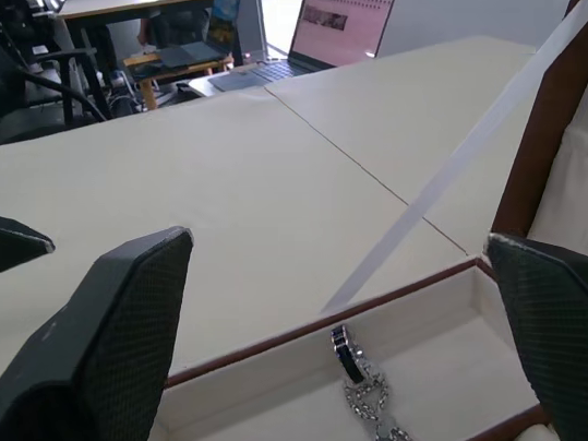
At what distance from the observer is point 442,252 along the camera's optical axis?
28.4 centimetres

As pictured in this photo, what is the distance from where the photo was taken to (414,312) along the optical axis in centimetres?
18.8

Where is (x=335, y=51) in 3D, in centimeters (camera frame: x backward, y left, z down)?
(-106.6, -10.6, -43.0)

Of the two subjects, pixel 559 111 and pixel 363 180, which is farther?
pixel 363 180

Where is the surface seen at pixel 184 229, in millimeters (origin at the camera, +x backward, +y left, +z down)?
(-101, 26, 2)

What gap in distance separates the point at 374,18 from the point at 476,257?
894 millimetres

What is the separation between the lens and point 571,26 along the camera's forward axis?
0.452ft

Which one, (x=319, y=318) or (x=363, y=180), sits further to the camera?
(x=363, y=180)

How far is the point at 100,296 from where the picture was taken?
0.218 ft

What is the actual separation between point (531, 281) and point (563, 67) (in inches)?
4.50

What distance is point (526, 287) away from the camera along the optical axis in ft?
0.280

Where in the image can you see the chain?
[369, 418]

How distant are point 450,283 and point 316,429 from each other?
0.086m

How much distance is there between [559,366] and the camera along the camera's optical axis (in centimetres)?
7.4

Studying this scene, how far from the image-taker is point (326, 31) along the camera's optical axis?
3.572 feet

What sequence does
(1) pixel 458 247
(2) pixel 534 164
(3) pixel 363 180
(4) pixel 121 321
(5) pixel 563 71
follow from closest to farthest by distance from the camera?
(4) pixel 121 321 < (5) pixel 563 71 < (2) pixel 534 164 < (1) pixel 458 247 < (3) pixel 363 180

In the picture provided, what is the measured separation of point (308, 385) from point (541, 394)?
11.4 centimetres

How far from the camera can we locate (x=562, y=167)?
17.7 cm

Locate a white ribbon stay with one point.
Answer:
(472, 140)
